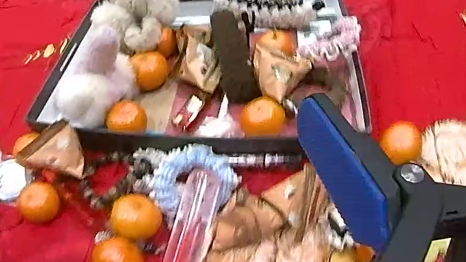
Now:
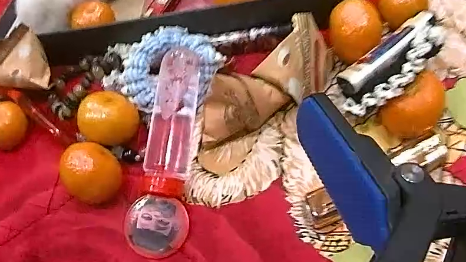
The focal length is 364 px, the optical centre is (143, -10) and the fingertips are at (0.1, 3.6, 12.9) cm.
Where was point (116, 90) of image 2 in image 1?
[145, 194]
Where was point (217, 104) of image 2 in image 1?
[229, 224]
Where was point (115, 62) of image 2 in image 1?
[146, 169]
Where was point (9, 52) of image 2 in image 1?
[48, 140]
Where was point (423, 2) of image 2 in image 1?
[417, 149]
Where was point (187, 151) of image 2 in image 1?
[199, 254]
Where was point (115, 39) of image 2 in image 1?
[146, 144]
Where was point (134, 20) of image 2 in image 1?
[166, 133]
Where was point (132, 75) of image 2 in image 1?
[160, 184]
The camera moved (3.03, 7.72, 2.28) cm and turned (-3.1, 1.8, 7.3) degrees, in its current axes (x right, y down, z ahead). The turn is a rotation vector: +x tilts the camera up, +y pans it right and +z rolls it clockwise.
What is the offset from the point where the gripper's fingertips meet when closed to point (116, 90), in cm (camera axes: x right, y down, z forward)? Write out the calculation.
In image 1: (145, 194)
Lens distortion: too large to triangulate
Depth ≈ 25.0 cm
Right of the camera ≈ -1.9 cm
Down from the camera ≈ 7.1 cm
From the fingertips = (right, down, depth) - fingertips = (-1.9, 7.1, 25.0) - (0.1, 3.6, 12.9) = (-2.0, 3.5, 12.1) cm
Would the fingertips close on that exact spot? no
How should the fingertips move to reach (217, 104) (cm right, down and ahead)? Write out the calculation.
In image 1: (229, 224)
Lens distortion: too large to triangulate
Depth ≈ 19.6 cm
Right of the camera ≈ 4.1 cm
Down from the camera ≈ 6.4 cm
From the fingertips = (right, down, depth) - fingertips = (4.1, 6.4, 19.6) - (0.1, 3.6, 12.9) = (4.0, 2.8, 6.7) cm
Would the fingertips close on that exact spot? no
